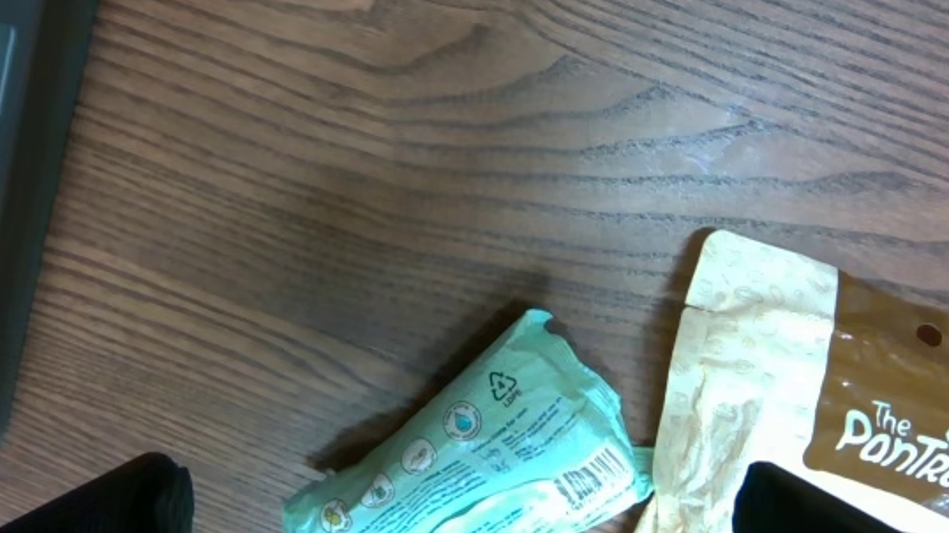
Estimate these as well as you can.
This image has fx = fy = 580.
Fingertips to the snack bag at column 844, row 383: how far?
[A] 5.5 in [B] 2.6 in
[A]
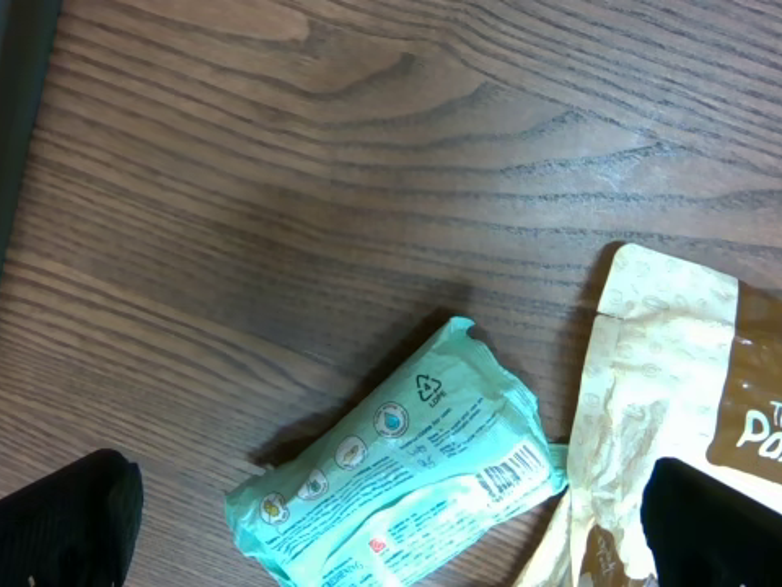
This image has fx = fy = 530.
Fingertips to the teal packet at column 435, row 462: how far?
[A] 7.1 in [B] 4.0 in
[B]
